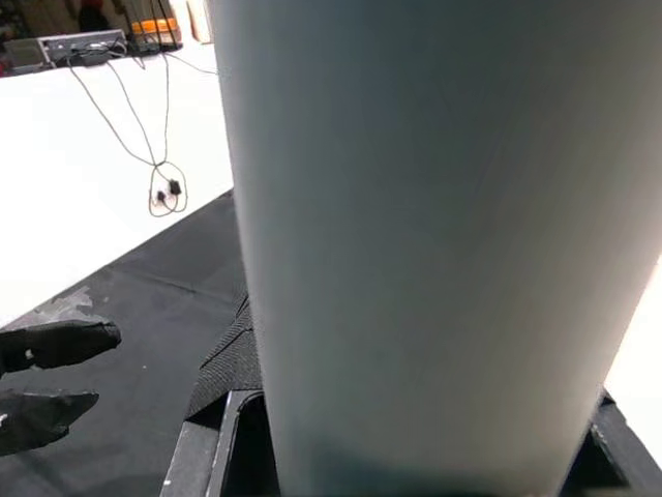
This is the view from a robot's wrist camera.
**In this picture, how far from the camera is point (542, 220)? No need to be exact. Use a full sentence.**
The camera sees point (542, 220) at a depth of 4 centimeters.

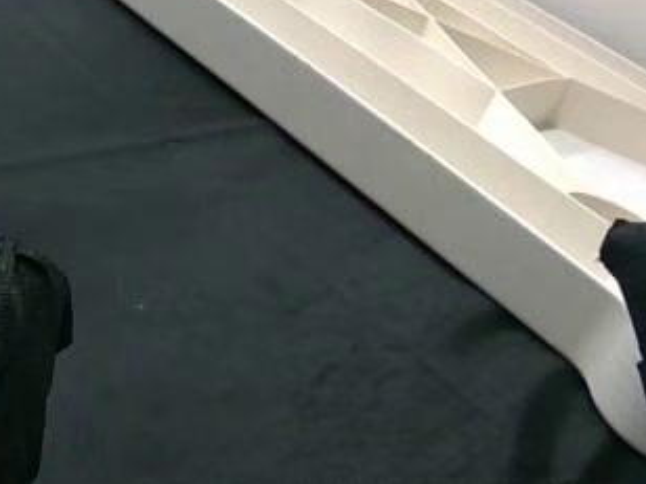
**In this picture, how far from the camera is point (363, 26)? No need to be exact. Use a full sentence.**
The camera sees point (363, 26) at a depth of 52 centimeters.

